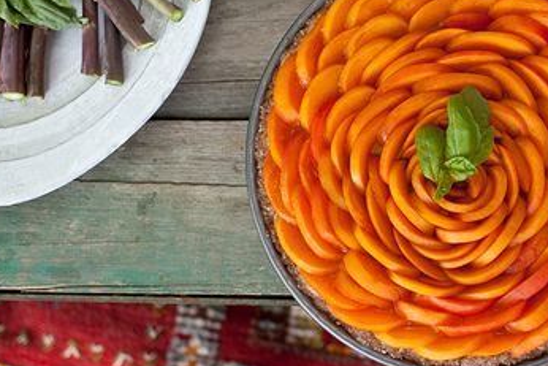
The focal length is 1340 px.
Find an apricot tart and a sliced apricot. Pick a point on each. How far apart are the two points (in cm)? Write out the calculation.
Apricot tart: at (518, 195), depth ≈ 74.7 cm
Sliced apricot: at (482, 320), depth ≈ 74.3 cm
Difference in the image plane ≈ 7.2 cm
Depth difference = 74.7 - 74.3 = 0.4 cm
Straight-line distance = sqrt(difference in the image plane^2 + depth difference^2) = sqrt(7.2^2 + 0.4^2) = 7.2 cm
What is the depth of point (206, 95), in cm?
83.5
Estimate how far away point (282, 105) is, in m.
0.778
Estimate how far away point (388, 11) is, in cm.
77.8
